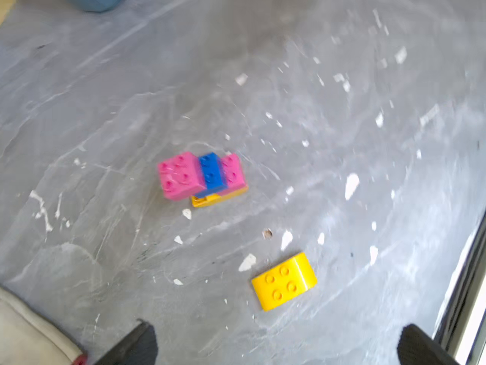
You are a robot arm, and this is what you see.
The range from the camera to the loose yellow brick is 0.26 metres.
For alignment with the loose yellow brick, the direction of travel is right.
